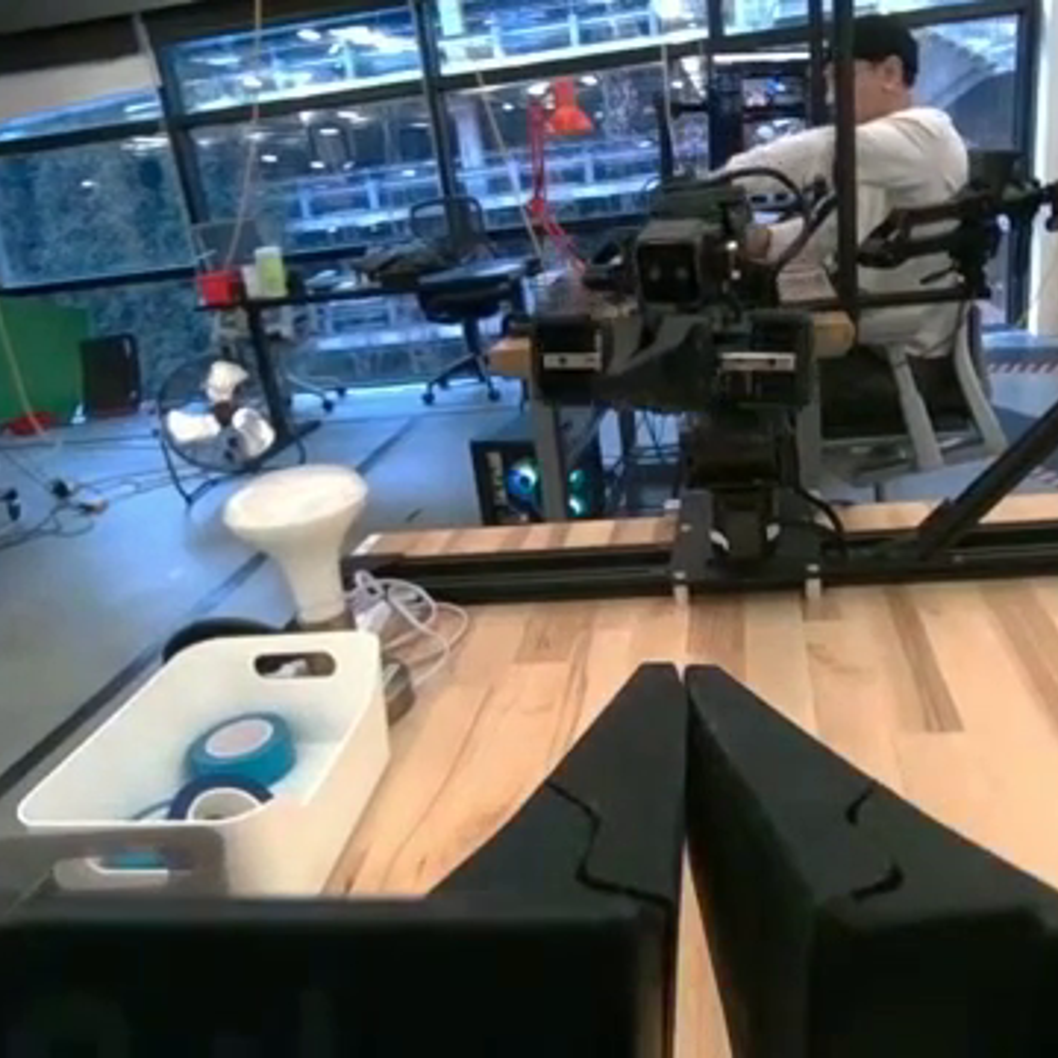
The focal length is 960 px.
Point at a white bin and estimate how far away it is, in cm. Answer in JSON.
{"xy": [116, 777], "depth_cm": 53.8}
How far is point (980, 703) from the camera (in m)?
0.60
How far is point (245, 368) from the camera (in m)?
4.28
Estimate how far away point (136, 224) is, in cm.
471.1
